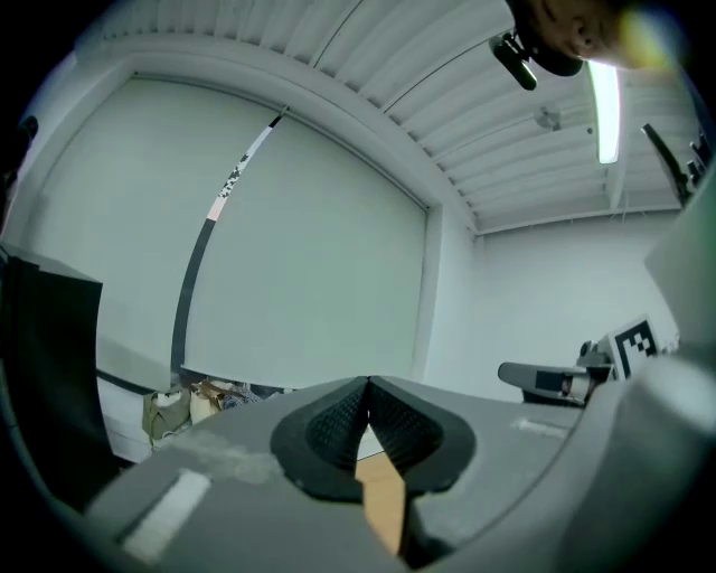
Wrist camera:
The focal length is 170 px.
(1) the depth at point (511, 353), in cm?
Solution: 155.3 cm.
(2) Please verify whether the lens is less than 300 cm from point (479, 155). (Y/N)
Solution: Y.
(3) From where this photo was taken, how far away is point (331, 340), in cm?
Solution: 110.5 cm.
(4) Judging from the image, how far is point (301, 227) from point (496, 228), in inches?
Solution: 93.8 in.
